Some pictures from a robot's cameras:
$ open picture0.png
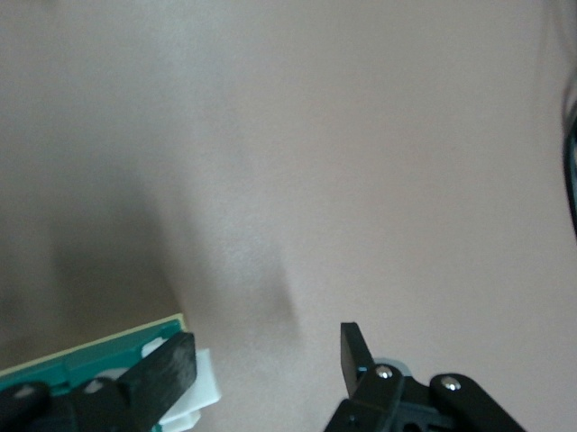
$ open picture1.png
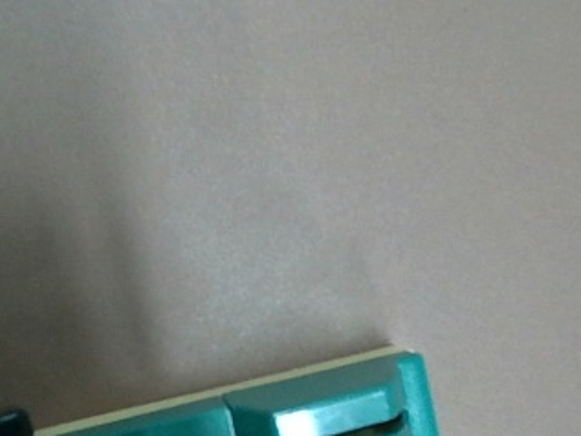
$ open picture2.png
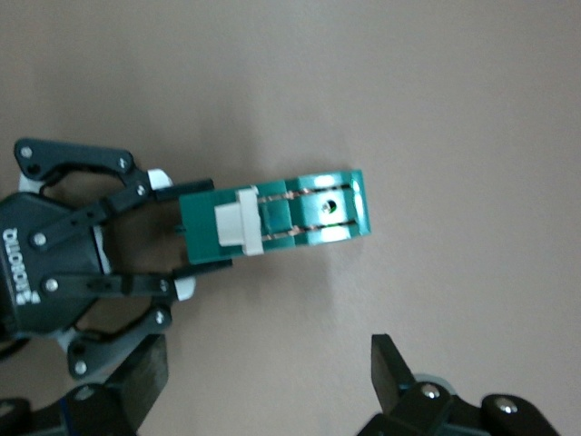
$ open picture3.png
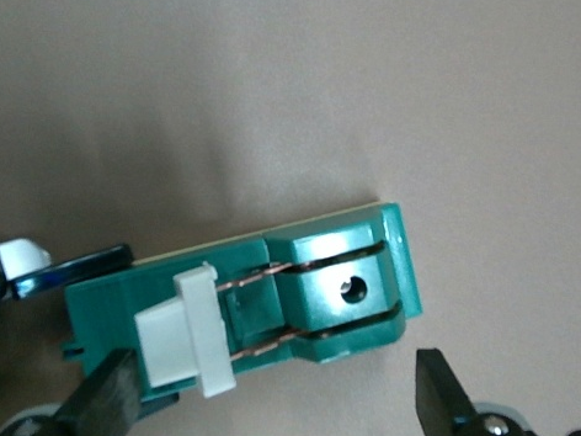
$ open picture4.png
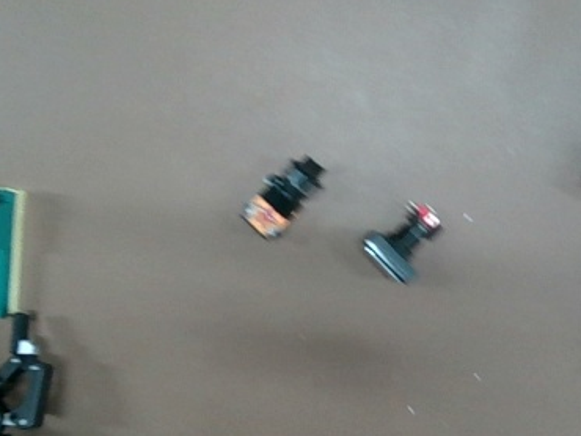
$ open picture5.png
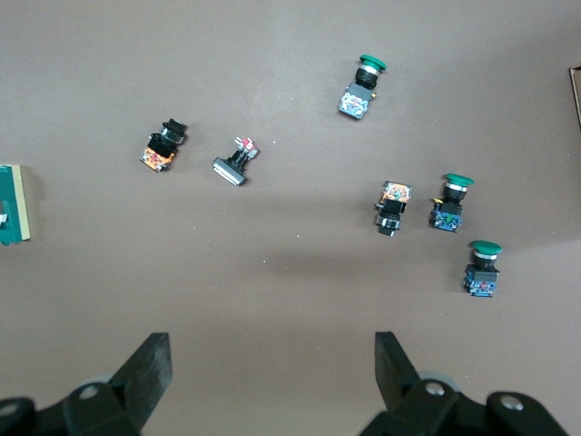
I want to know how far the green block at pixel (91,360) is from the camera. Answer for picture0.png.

15.2 cm

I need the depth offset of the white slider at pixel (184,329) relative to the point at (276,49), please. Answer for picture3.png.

-4.4 cm

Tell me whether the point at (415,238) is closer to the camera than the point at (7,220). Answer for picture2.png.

no

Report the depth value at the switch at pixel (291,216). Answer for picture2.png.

21.5 cm

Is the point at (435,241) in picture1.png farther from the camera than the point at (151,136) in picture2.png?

no

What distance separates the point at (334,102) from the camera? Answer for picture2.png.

25.2 cm

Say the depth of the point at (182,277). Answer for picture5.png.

57.2 cm

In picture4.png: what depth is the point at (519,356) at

53.8 cm

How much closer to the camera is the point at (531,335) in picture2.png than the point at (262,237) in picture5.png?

27.9 cm

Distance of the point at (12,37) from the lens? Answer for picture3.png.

17.8 cm

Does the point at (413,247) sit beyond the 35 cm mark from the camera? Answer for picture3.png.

no

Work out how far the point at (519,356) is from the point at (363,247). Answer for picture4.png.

17.1 cm

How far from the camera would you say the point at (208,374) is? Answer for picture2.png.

25.3 cm

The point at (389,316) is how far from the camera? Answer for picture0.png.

23.9 cm

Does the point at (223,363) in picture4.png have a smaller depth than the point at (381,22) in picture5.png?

no

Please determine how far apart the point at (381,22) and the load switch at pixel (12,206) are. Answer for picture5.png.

61.8 cm

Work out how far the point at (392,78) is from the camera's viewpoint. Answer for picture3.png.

19.8 cm

